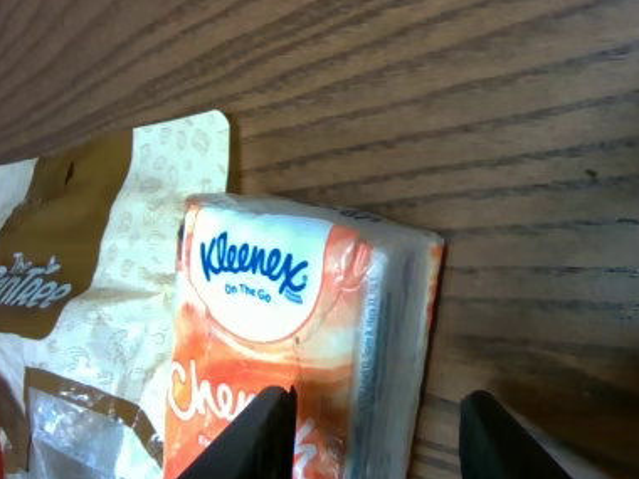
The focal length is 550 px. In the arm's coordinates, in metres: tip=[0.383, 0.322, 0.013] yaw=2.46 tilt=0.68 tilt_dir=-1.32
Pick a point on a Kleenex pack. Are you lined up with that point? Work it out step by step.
Kleenex pack: at (290, 311)
Spot straight below the gripper: (393, 408)
Error right in the image ≈ -0.018 m
Error up in the image ≈ 0.016 m
Image right, in the arm's axes = (cos(yaw), sin(yaw)) = (cos(2.46), sin(2.46)) = (-0.777, 0.630)
Image up, in the arm's axes = (-sin(yaw), cos(yaw)) = (-0.630, -0.777)
Move = error right * image right + error up * image up = -0.018 * (-0.777, 0.630) + 0.016 * (-0.630, -0.777) = (0.004, -0.024) m
New position = tip + move = (0.383, 0.322) + (0.004, -0.024) = (0.387, 0.298) m
Distance to move = sqrt(0.004^2 + (-0.024)^2) = 0.024 m
Lined up (within 0.02 m)? 0.024 >= 0.02, so no
